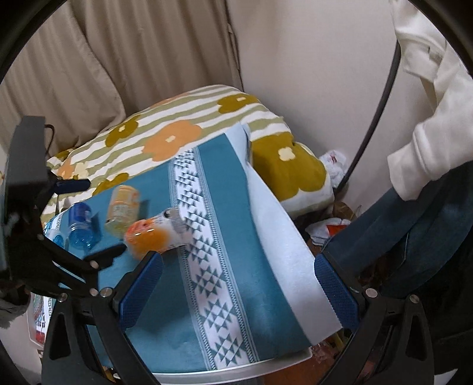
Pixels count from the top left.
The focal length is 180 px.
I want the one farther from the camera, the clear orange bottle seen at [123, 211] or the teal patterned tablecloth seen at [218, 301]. clear orange bottle
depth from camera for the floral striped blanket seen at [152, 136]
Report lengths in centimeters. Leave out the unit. 79.0
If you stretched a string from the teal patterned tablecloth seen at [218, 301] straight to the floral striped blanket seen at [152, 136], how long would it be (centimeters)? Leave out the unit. 83.6
